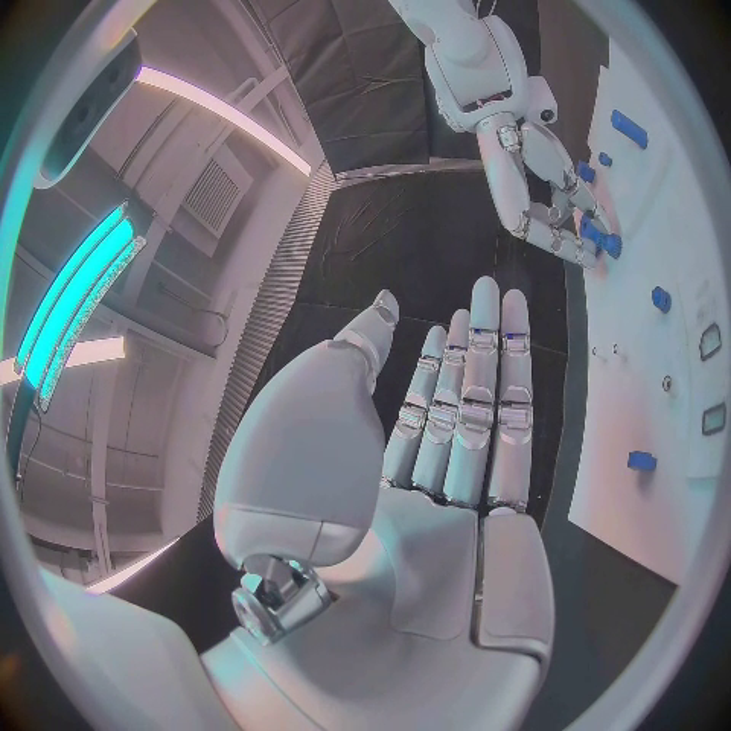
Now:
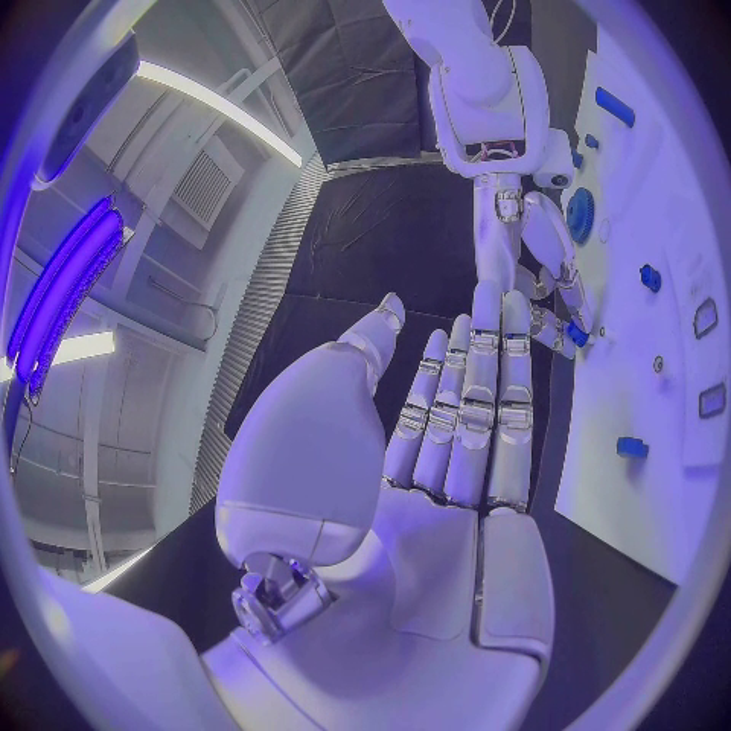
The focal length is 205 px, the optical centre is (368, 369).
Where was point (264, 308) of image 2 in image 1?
[273, 315]
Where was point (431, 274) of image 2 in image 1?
[441, 283]
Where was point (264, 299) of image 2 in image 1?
[273, 306]
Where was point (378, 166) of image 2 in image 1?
[386, 175]
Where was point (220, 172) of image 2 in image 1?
[229, 181]
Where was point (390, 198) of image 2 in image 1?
[399, 207]
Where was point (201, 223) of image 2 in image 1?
[211, 230]
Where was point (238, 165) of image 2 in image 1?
[247, 173]
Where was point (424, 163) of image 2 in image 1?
[432, 171]
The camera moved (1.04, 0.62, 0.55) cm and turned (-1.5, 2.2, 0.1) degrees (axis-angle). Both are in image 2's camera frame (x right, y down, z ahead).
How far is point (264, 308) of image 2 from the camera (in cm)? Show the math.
Same point in image 1: (273, 315)
Lens distortion: too large to triangulate
Depth by eye: about 109.6 cm
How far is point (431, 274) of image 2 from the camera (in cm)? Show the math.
Same point in image 1: (441, 283)
Lens distortion: too large to triangulate
Depth by eye: about 71.7 cm
